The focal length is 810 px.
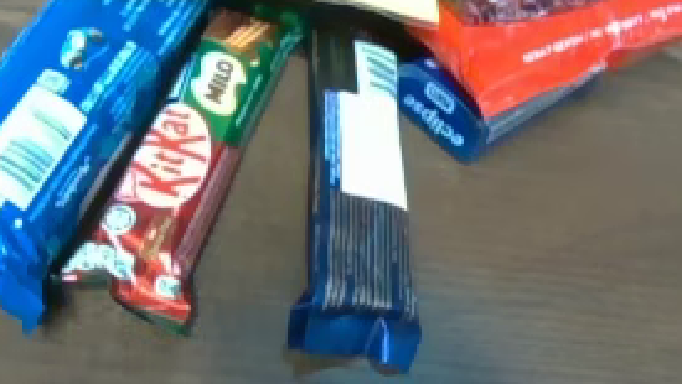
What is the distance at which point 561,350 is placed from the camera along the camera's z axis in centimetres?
24.2

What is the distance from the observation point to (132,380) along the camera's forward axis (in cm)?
21.7

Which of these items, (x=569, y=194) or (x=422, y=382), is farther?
(x=569, y=194)

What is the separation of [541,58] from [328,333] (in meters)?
0.109

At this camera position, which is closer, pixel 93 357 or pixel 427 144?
pixel 93 357

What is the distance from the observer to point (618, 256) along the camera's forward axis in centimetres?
26.9

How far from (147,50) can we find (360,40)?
0.244ft

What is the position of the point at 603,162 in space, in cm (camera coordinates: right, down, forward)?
(9.7, -1.1, 29.6)

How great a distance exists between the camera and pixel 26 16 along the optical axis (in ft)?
0.994

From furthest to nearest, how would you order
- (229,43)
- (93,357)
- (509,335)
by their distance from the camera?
(229,43) → (509,335) → (93,357)

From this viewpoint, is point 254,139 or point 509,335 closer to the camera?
point 509,335

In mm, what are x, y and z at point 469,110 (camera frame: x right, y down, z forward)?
(43, -27, 271)

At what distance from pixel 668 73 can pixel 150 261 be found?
0.761 ft

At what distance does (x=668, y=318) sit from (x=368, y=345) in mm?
102

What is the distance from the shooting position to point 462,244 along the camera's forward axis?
26.3 cm

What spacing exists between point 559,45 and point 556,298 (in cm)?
8.0

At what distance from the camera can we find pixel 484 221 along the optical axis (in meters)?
0.270

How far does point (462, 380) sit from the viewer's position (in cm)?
23.1

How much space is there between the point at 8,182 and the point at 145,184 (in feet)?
0.128

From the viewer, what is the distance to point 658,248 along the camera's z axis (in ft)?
0.895

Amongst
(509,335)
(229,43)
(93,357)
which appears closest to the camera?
(93,357)

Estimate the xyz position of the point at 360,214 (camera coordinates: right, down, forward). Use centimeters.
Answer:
(0.6, 0.7, 24.0)

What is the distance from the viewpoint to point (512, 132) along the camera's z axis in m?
0.299
